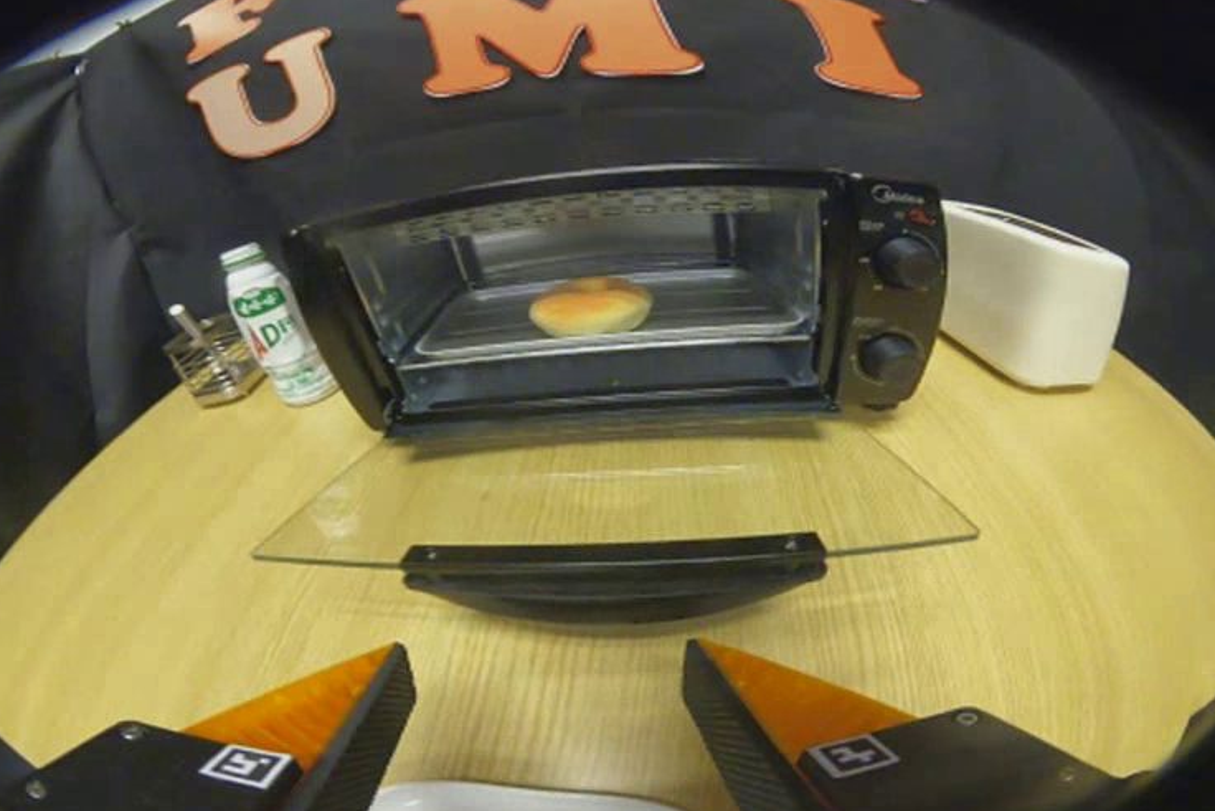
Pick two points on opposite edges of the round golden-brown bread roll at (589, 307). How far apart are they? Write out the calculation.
Physical span ≈ 7.6 cm
Edges: (528, 312), (652, 302)
Span in pixels = √((652 − 528)² + (312 − 302)²) = 124 px
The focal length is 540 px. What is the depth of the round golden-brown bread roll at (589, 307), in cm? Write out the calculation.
Depth = focal length × physical span ÷ span in pixels = 540 × 7.6 ÷ 124 = 33.1 cm
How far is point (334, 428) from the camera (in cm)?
44.5
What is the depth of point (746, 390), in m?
0.289
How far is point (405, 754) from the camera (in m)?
0.190
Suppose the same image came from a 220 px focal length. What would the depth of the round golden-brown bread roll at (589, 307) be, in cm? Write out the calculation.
Depth = focal length × physical span ÷ span in pixels = 220 × 7.6 ÷ 124 = 13.5 cm
